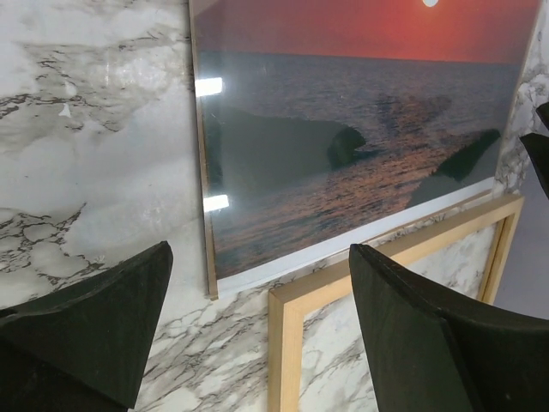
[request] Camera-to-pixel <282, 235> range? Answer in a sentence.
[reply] The distance from the camera to pixel <282, 235> is 24.3 centimetres.
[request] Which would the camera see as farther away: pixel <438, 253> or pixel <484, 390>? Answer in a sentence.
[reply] Of pixel <438, 253> and pixel <484, 390>, the more distant from the viewpoint is pixel <438, 253>.
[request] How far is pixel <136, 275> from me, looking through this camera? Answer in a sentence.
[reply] In this image, the depth of pixel <136, 275> is roughly 11.0 centimetres.
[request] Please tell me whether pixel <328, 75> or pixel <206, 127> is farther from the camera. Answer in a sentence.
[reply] When pixel <328, 75> and pixel <206, 127> are compared by camera distance, the farther is pixel <328, 75>.
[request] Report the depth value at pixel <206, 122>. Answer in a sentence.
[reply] Along the camera's viewing axis, pixel <206, 122> is 18.5 centimetres out.
